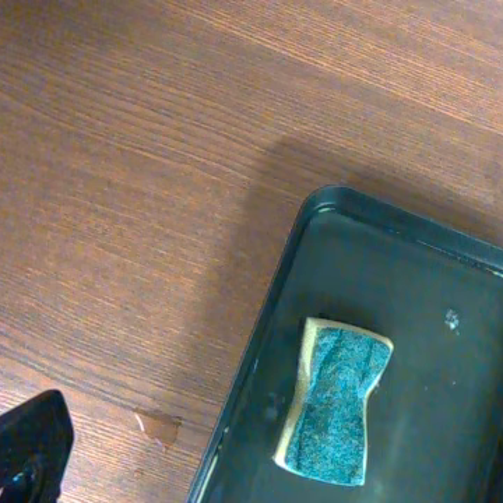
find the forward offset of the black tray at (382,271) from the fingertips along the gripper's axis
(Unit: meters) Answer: The black tray at (382,271) is 0.206 meters ahead.
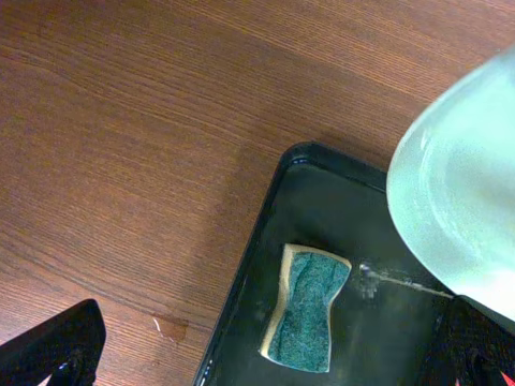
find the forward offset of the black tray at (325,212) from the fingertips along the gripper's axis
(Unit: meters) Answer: The black tray at (325,212) is 0.203 meters ahead.
